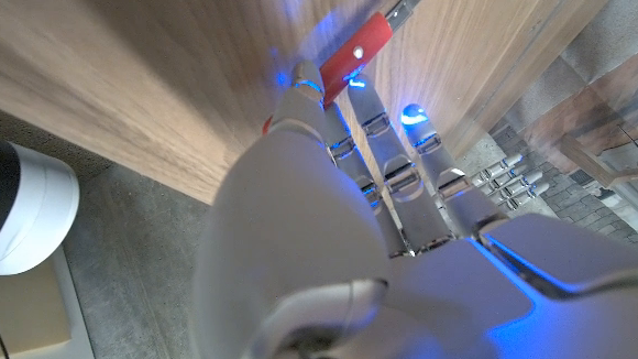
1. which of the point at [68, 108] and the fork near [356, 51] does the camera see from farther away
the fork near [356, 51]
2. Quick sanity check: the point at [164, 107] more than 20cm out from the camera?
no
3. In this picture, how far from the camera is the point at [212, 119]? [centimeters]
roughly 14.0cm
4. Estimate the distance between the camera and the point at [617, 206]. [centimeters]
roughly 61.9cm
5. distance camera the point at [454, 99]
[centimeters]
roughly 36.2cm
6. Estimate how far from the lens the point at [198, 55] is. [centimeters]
roughly 11.1cm
